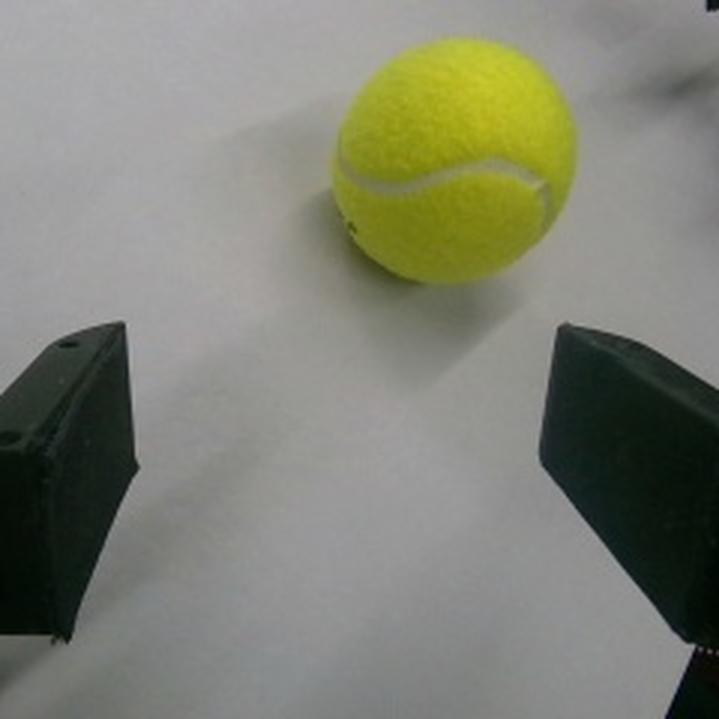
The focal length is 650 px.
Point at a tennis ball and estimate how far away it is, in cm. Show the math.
Location: (456, 154)
Edge pixels: (453, 40), (453, 280)
Apparent size = 280 - 40 = 240 px
Real size ≈ 6.0 cm
Depth = focal length · real size / apparent size = 650 · 6.0 / 240 = 16.2 cm
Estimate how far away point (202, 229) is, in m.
0.188
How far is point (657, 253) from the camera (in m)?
0.257
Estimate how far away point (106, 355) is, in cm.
9.2
